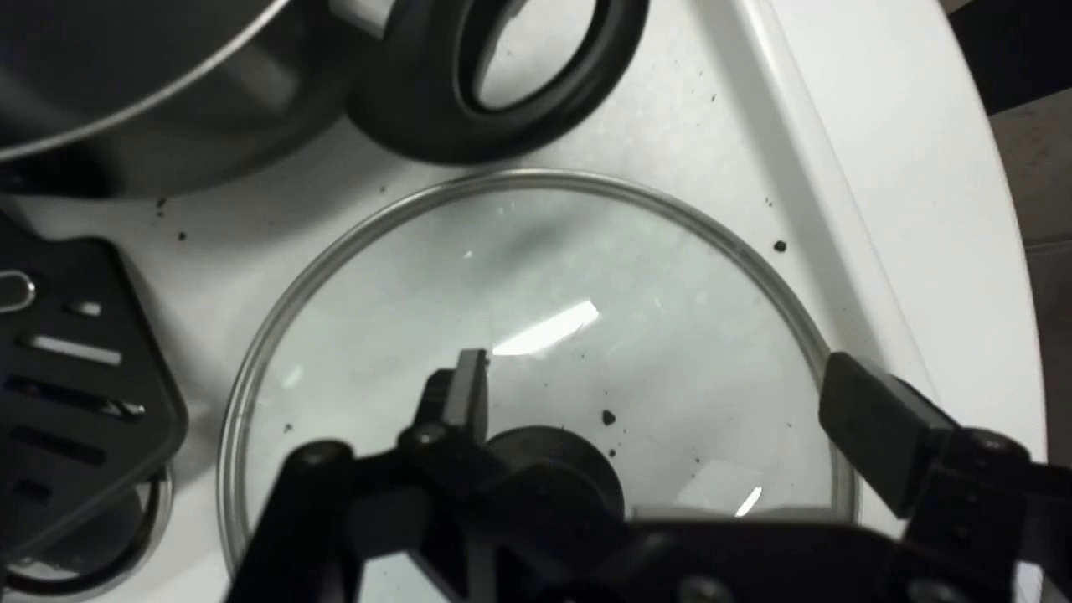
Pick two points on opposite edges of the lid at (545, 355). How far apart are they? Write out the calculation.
Real span ≈ 23.6 cm
Edge pixels: (238, 379), (818, 334)
Span in the image = √((818 - 238)² + (379 - 334)²) = 582 px
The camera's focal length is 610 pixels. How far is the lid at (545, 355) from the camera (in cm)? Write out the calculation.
Distance = focal length × real span / span in the image = 610 × 23.6 / 582 = 24.7 cm
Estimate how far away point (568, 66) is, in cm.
15.0
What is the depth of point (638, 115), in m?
0.26
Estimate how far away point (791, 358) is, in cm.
25.2
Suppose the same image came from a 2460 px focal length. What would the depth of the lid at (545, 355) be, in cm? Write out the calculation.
Distance = focal length × real span / span in the image = 2460 × 23.6 / 582 = 99.8 cm
